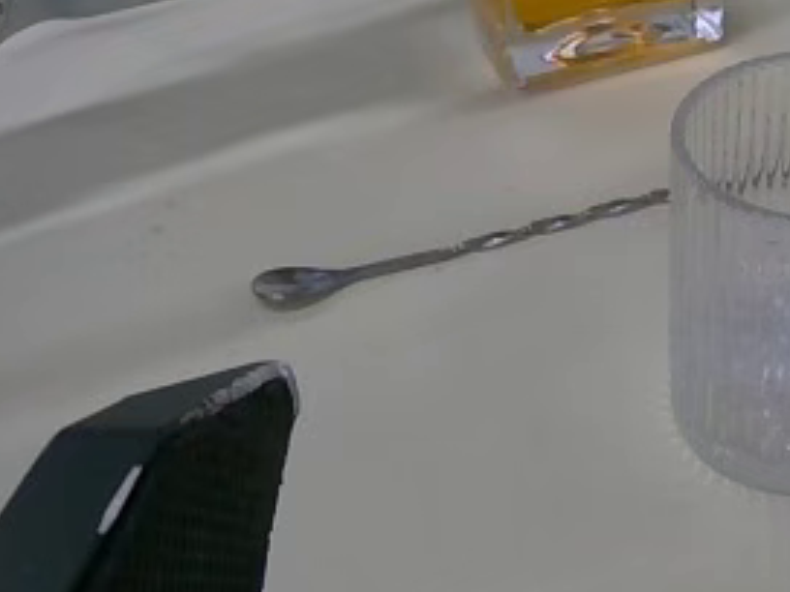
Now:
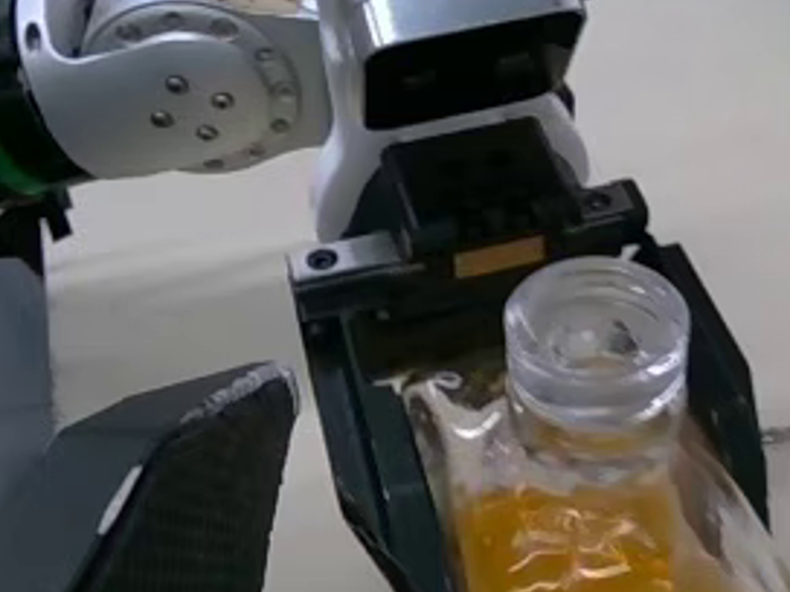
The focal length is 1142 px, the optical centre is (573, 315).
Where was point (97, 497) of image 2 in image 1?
on the gripper
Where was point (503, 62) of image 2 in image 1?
moved
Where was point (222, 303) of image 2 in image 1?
[48, 138]
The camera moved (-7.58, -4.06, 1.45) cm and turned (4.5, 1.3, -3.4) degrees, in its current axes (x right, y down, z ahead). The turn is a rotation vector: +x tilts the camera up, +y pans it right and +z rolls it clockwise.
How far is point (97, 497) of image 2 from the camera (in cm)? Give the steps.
Match in image 1: it moves with the camera, so can't triangulate
Estimated depth: about 6.8 cm
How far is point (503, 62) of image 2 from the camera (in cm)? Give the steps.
Match in image 1: it moved, so can't triangulate
Estimated depth: about 21.3 cm
